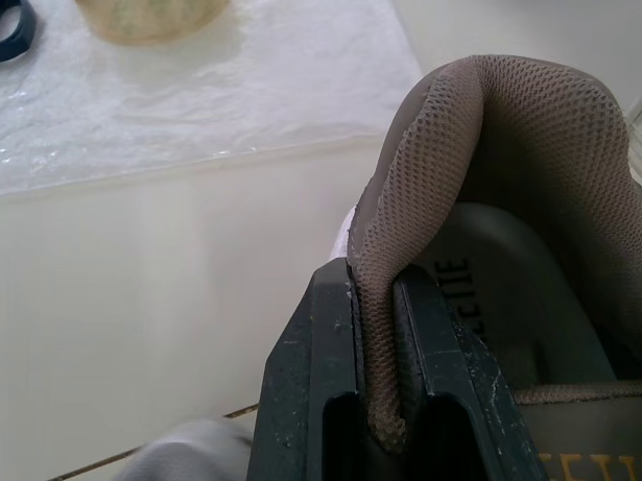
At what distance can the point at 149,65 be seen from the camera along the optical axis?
238 millimetres

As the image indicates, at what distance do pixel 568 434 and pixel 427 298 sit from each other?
0.116 ft

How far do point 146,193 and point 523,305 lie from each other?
167 millimetres

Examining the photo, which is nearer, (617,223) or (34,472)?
(617,223)

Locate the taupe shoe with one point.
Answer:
(482, 166)

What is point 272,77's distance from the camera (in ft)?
0.742

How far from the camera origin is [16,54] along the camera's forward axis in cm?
24.7

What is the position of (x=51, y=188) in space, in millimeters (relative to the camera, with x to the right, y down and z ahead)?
(-130, -25, 197)

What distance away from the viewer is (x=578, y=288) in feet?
0.293

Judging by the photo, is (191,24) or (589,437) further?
(191,24)

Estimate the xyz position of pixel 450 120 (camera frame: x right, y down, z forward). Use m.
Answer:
(0.022, -0.020, 0.068)

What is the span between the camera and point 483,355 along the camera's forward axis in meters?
0.063

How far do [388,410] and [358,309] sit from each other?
0.67 inches

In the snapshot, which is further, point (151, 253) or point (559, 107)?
point (151, 253)

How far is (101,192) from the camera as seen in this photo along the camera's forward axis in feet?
0.640

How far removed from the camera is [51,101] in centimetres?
22.7

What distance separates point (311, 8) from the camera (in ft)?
0.831

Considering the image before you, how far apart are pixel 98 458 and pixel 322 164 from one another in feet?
0.478
